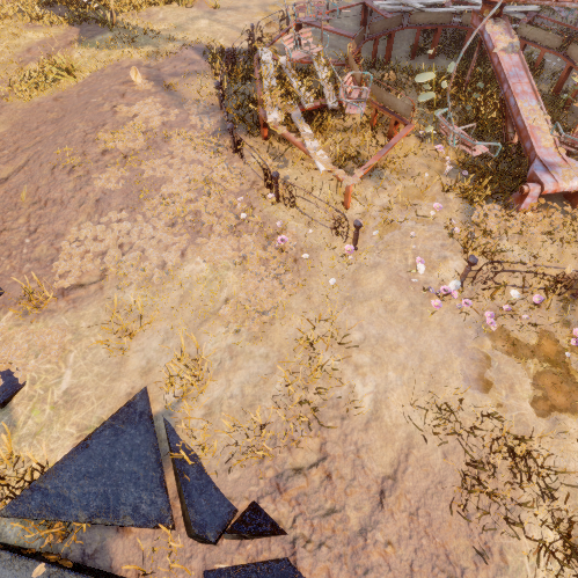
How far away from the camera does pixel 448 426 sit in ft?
17.3

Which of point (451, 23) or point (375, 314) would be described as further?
point (451, 23)

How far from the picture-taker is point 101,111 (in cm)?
979

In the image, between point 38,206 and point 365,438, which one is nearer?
point 365,438

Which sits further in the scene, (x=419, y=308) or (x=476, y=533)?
(x=419, y=308)

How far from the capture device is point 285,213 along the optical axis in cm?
751

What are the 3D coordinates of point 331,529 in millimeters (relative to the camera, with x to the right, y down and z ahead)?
(553, 2938, 4811)

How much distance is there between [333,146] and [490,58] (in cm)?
442

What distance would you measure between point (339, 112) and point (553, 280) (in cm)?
668

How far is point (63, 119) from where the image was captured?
10088 mm

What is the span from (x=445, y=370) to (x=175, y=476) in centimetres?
407

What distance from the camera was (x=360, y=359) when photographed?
5.73 metres

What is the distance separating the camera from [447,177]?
8.05m

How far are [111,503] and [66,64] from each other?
1233cm

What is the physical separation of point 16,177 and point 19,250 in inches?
92.5

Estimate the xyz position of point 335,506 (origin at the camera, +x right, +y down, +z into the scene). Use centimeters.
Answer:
(61, 271, 488)

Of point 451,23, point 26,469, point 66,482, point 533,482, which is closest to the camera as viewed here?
point 533,482

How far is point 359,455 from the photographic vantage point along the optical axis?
500cm

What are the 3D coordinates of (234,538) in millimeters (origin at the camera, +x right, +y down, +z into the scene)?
(-624, 2950, 4781)

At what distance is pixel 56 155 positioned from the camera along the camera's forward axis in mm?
8761

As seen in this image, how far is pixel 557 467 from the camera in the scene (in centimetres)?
463

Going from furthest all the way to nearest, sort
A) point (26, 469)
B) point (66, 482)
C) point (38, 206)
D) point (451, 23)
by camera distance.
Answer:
point (451, 23) > point (38, 206) > point (26, 469) > point (66, 482)

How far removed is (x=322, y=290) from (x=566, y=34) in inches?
618
